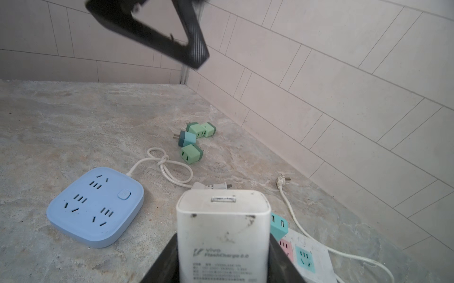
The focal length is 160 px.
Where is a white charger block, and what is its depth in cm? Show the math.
Pixel: (223, 218)
Edge pixels: (177, 236), (269, 236)
Size in pixels = 269 - 177 = 92 px
Real size: about 4.4 cm
Distance from the camera = focal length * real size / size in pixels = 160 * 4.4 / 92 = 7.7 cm
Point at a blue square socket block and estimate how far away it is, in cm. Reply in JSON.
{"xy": [93, 210], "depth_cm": 22.3}
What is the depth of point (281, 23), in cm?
52.4
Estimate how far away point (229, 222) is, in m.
0.073
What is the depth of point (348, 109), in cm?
47.5
